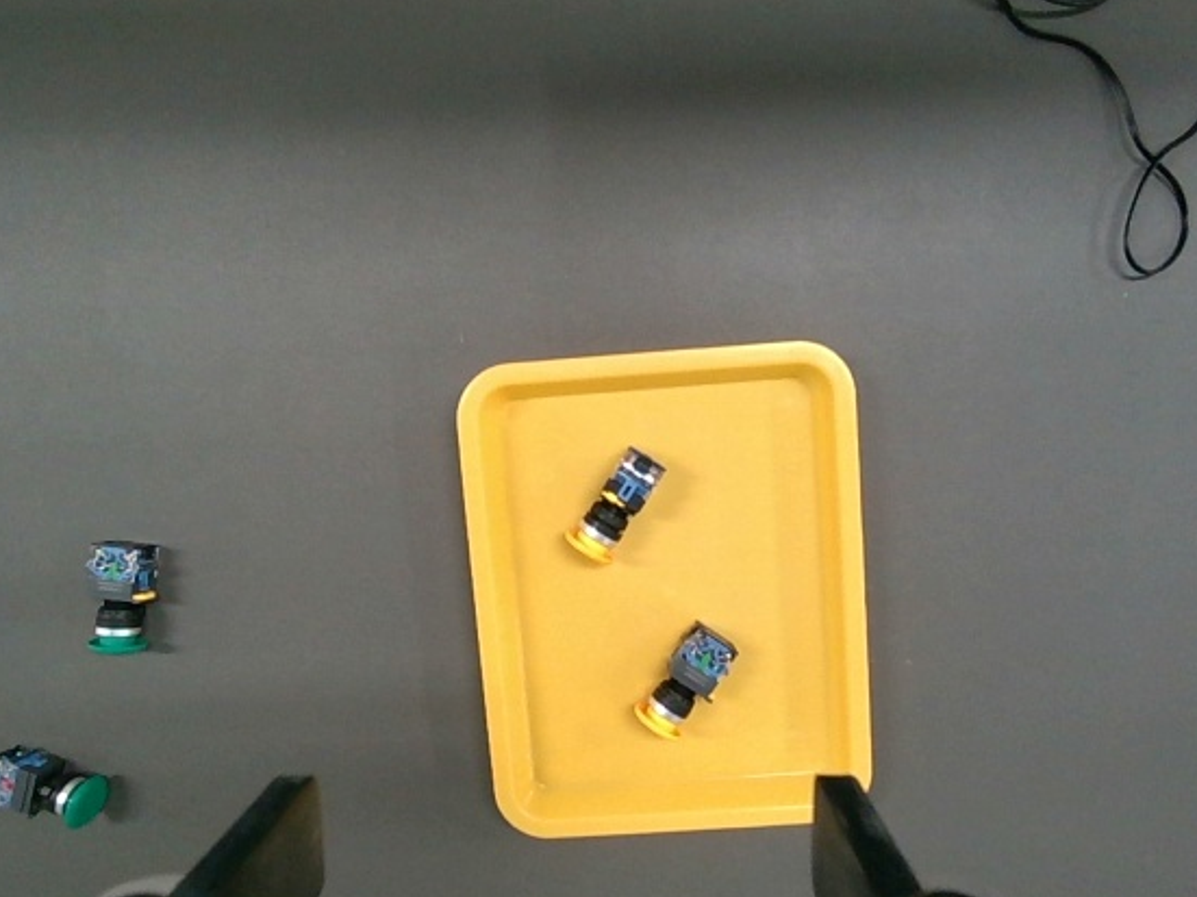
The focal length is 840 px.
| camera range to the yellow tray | 59.7 centimetres |
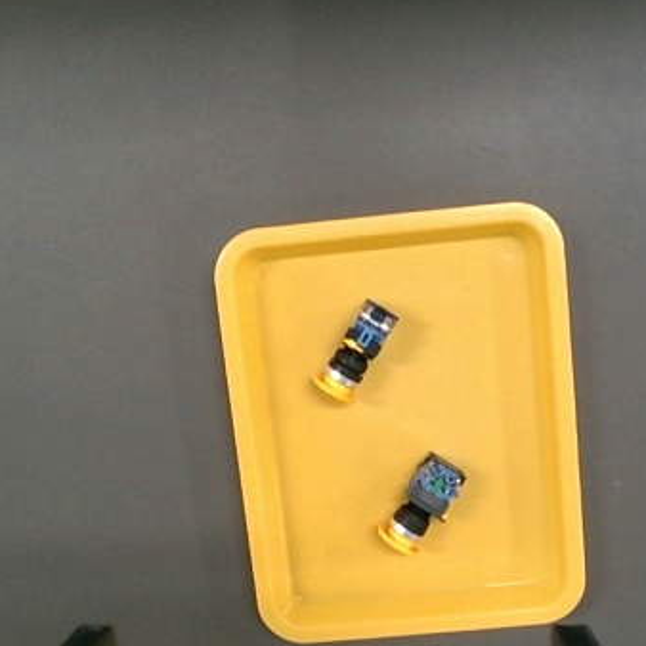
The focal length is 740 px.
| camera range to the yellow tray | 60.0 centimetres |
